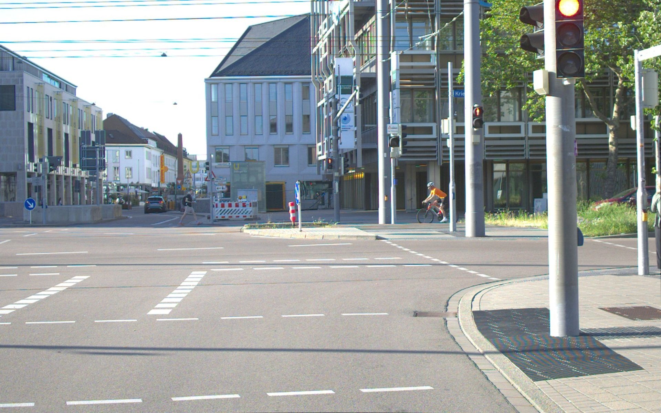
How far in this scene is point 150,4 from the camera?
111 feet

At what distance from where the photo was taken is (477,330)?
12318mm

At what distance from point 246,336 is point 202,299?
3788 mm

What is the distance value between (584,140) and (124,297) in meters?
53.7

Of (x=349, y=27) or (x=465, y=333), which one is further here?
(x=349, y=27)

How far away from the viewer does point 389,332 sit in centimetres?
1206

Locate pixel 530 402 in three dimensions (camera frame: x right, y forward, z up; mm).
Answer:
(1428, 8321, -1401)

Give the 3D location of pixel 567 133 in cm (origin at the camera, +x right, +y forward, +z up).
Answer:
(1350, 6643, 388)

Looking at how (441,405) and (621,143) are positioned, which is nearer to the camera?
(441,405)

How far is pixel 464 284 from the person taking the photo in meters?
17.6

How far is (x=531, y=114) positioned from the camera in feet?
221

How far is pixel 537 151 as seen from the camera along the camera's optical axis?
217ft

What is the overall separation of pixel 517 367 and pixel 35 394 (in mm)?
3902

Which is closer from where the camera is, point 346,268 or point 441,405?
point 441,405

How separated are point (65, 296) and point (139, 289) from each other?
60.7 inches

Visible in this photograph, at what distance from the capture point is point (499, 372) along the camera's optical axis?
31.3 ft

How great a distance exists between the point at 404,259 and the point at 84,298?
28.4 feet

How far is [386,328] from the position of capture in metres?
12.4

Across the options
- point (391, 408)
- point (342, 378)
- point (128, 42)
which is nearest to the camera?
point (391, 408)

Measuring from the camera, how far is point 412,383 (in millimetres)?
9007

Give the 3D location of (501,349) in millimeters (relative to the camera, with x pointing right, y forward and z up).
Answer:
(1605, 10904, -1347)

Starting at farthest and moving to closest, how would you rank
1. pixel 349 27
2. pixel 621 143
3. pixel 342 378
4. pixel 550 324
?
1. pixel 349 27
2. pixel 621 143
3. pixel 550 324
4. pixel 342 378

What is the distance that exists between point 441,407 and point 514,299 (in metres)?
7.30
